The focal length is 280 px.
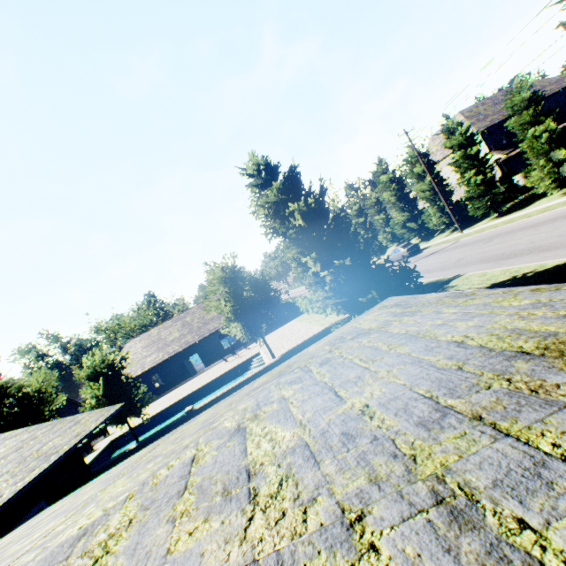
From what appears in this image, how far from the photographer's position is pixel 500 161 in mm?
31203

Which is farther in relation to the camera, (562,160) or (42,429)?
(562,160)

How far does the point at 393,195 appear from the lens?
122ft

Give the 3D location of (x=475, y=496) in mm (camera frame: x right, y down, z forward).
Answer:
(647, 718, 952)

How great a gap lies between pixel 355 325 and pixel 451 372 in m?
2.75

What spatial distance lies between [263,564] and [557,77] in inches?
2234

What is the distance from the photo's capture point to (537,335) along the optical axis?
6.66 ft

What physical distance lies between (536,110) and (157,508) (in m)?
29.9

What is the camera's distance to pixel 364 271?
462 inches

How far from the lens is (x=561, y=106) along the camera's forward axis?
1308 inches

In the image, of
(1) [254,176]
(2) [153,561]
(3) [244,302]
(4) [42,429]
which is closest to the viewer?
(2) [153,561]

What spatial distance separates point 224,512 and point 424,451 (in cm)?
94

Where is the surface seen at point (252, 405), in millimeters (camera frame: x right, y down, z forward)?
(-270, 1083, 2502)

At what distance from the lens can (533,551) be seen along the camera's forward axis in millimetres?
745

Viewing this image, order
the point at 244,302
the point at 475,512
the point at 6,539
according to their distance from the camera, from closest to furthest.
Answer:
the point at 475,512
the point at 6,539
the point at 244,302

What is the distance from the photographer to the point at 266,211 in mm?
12891

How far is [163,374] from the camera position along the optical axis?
34188 millimetres

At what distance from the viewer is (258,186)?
12.7m

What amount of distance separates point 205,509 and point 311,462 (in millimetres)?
544

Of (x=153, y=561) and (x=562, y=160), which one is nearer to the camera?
(x=153, y=561)

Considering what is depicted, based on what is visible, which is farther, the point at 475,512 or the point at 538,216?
the point at 538,216

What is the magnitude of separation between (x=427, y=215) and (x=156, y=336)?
37.3 m

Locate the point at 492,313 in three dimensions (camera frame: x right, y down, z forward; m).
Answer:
(2.13, 0.31, 2.88)
